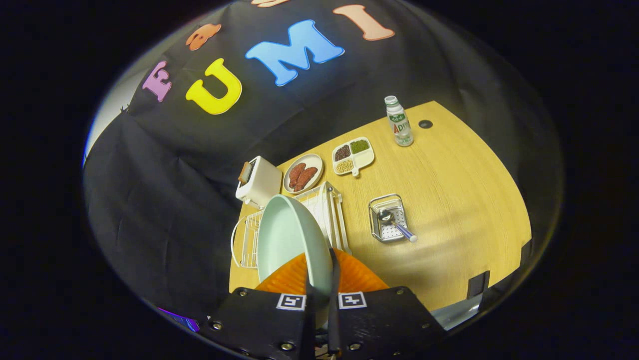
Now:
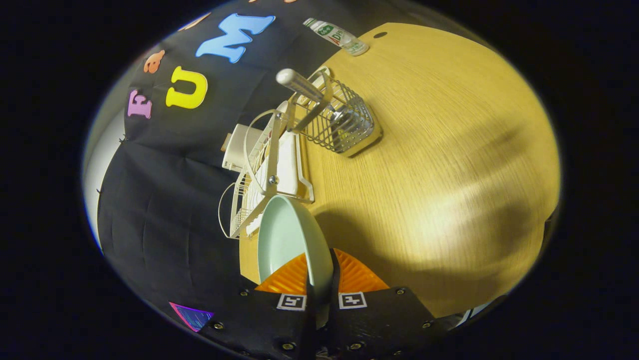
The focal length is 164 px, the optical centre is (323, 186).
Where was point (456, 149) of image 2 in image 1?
[438, 258]
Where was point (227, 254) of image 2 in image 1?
[205, 269]
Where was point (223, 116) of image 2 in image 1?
[239, 136]
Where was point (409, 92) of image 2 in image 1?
[429, 215]
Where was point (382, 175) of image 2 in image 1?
[401, 262]
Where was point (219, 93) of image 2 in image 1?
[246, 111]
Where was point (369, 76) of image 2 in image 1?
[405, 179]
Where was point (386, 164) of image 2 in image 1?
[404, 257]
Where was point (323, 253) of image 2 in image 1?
on the gripper
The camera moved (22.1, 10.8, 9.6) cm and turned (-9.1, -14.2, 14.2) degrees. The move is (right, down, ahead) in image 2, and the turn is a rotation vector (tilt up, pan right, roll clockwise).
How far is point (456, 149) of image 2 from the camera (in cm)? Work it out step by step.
Same point in image 1: (438, 258)
Lens distortion: too large to triangulate
Depth by eye: about 10.8 cm
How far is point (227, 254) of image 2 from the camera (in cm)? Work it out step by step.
Same point in image 1: (205, 269)
Lens distortion: too large to triangulate
Depth by eye: about 82.0 cm
